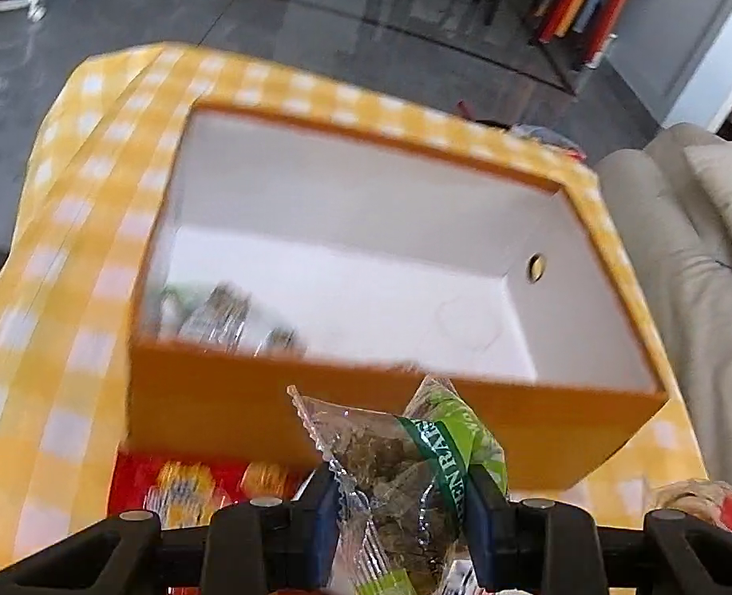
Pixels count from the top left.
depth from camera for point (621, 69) About 2579 millimeters from the camera.
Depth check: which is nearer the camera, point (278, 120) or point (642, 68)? Going with point (278, 120).
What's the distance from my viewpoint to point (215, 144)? Its depth is about 401 millimeters.
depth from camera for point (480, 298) About 501 millimeters from the camera.
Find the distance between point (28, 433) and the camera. Point (28, 433) sits about 295 millimeters away.
